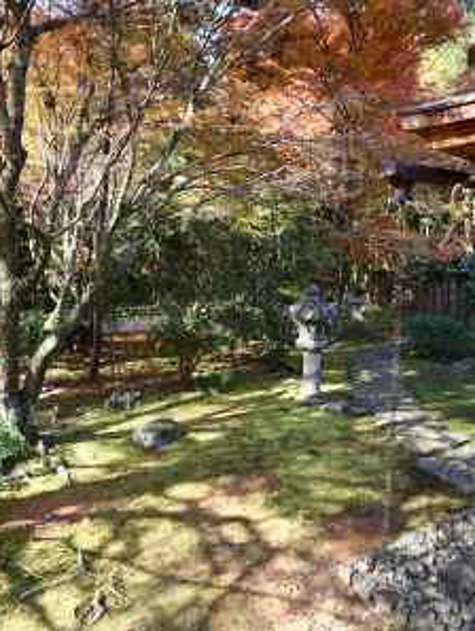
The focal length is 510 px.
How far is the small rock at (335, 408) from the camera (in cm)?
540.6
